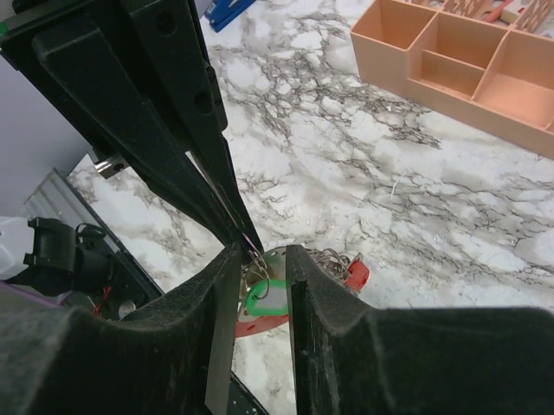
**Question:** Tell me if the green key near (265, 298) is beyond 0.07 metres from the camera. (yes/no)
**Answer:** yes

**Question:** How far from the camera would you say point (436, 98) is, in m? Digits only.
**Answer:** 0.418

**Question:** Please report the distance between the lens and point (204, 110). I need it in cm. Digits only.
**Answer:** 14.4

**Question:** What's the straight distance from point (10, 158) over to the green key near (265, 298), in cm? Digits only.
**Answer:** 66.8

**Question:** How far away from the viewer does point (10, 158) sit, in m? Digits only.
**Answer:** 0.618

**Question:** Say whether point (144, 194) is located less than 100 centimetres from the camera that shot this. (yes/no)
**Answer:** yes

